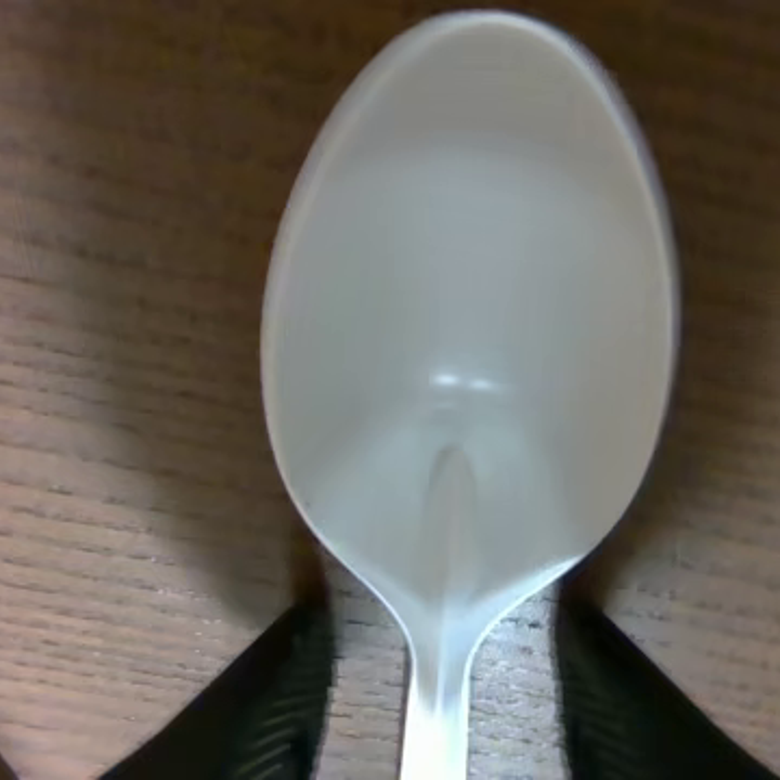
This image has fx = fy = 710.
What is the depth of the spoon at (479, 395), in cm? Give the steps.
Actual span: about 4.2 cm
Endpoints: (265, 395), (666, 395)
Span in the image = 666 - 265 = 401 px
Distance from the camera = focal length * actual span / span in the image = 710 * 4.2 / 401 = 7.4 cm
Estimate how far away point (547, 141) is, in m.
0.06
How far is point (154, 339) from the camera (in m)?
0.08
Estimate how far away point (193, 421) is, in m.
0.08
